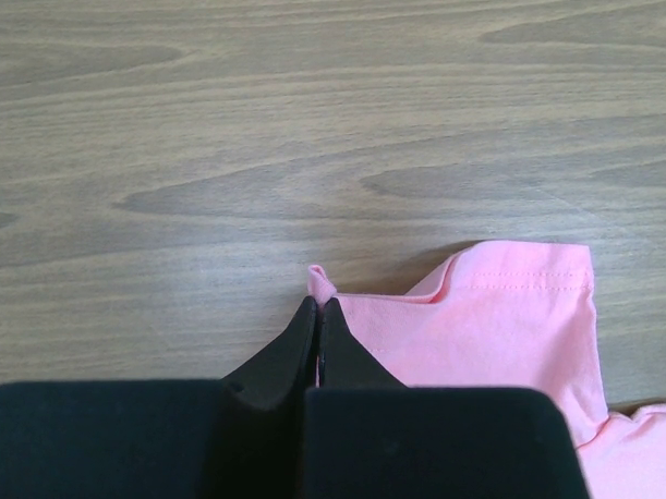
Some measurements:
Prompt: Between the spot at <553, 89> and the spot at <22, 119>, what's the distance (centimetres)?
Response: 26.2

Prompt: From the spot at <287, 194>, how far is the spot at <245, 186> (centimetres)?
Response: 2.1

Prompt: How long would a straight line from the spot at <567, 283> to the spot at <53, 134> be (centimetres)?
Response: 26.1

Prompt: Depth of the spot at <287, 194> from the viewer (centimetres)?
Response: 20.9

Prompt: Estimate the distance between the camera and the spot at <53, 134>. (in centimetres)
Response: 21.1

